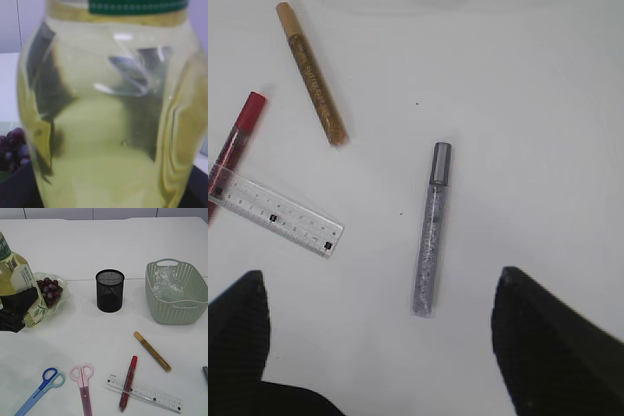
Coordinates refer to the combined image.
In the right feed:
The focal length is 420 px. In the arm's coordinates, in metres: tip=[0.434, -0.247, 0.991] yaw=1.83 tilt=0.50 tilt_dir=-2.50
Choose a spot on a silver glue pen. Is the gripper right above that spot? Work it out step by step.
Silver glue pen: at (431, 230)
Going straight down, the gripper lands at: (425, 235)
Gap right in the image ≈ 0.005 m
Gap up in the image ≈ 0.004 m
Image right, in the arm's axes = (cos(yaw), sin(yaw)) = (cos(1.83), sin(1.83)) = (-0.256, 0.967)
Image up, in the arm's axes = (-sin(yaw), cos(yaw)) = (-0.967, -0.256)
Move = gap right × image right + gap up × image up = 0.005 × (-0.256, 0.967) + 0.004 × (-0.967, -0.256) = (-0.005, 0.004) m
Target = tip + move = (0.434, -0.247) + (-0.005, 0.004) = (0.429, -0.243) m
Distance to move = √((-0.005)² + 0.004²) = 0.006 m
Lined up (within 0.02 m)? 0.006 < 0.02, so yes
